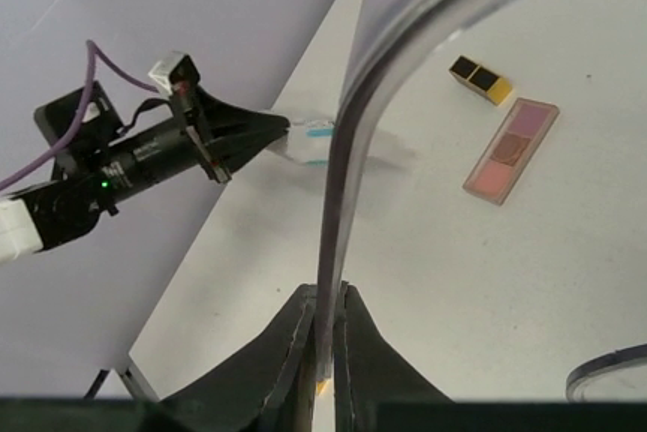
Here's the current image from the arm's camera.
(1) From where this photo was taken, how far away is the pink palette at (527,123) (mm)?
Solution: Roughly 550 mm.
